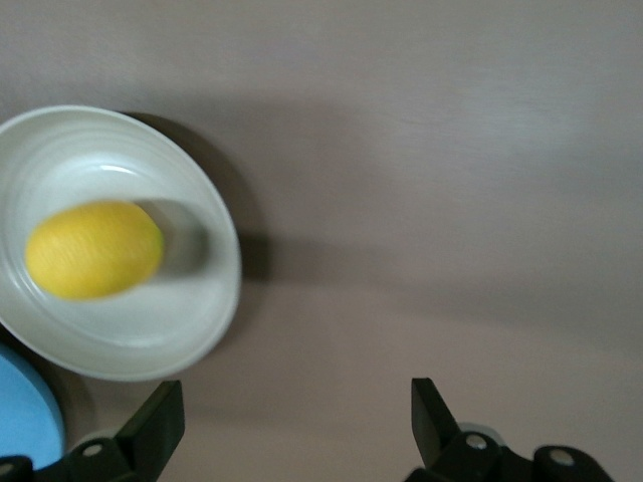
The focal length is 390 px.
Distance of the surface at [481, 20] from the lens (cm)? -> Approximately 23.2 cm.
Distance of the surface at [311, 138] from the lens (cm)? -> Approximately 26.0 cm.
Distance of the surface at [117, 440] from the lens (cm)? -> Approximately 11.1 cm.
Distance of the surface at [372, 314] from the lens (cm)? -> Approximately 29.6 cm.
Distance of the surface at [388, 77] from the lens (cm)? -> Approximately 24.6 cm.
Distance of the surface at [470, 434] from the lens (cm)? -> Approximately 10.9 cm.
